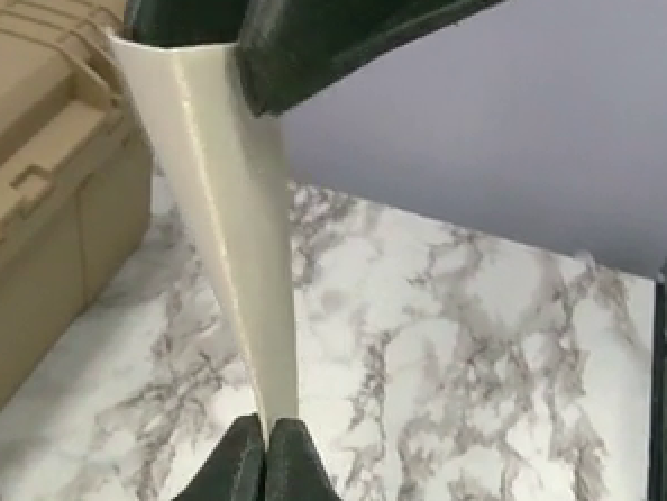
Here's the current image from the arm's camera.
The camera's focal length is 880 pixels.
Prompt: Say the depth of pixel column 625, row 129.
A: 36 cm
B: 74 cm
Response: B

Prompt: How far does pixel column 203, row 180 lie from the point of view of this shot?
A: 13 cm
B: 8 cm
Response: A

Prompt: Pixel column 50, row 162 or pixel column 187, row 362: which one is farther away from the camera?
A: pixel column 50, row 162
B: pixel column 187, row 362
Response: B

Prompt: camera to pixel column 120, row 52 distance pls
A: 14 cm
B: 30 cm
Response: A

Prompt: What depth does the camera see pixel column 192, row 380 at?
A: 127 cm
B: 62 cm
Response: B

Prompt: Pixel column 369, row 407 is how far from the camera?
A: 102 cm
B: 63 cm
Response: B

